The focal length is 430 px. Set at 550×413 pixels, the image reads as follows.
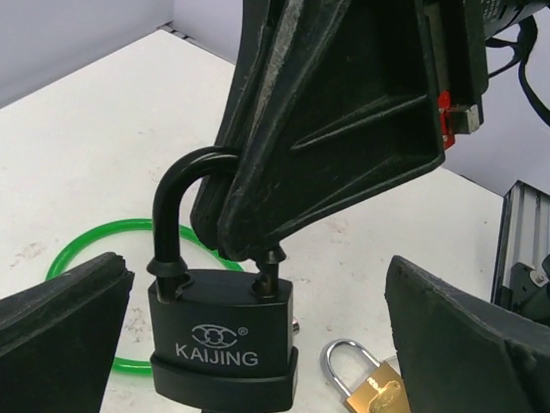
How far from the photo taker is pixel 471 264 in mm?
606

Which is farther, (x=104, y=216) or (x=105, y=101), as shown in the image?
(x=105, y=101)

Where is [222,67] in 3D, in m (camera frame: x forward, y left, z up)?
(0.792, 0.097, 0.255)

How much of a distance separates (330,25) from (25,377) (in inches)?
4.46

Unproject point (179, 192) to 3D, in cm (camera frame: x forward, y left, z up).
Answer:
(13.4, 3.0, 0.4)

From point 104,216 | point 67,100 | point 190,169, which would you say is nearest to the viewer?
point 190,169

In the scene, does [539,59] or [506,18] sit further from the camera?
[539,59]

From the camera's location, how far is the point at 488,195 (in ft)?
2.380

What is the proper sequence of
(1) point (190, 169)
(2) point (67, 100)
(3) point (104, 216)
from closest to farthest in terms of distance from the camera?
(1) point (190, 169) → (3) point (104, 216) → (2) point (67, 100)

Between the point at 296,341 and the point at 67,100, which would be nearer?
the point at 296,341

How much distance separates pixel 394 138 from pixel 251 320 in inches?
3.09

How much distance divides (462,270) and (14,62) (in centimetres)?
69.2

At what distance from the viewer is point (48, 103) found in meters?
0.611

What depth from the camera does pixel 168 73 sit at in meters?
0.737

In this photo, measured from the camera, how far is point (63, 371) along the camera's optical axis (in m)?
0.102

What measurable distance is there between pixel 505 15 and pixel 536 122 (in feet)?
2.046

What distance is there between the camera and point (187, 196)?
21.85 inches

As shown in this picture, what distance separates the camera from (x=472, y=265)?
605 mm

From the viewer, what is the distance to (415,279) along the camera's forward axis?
118 millimetres

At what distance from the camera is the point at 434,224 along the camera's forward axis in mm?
643

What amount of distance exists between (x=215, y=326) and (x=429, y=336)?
7.0 centimetres

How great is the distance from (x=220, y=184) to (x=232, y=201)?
0.048ft

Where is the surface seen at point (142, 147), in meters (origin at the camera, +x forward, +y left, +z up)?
(0.599, 0.185, 0.082)
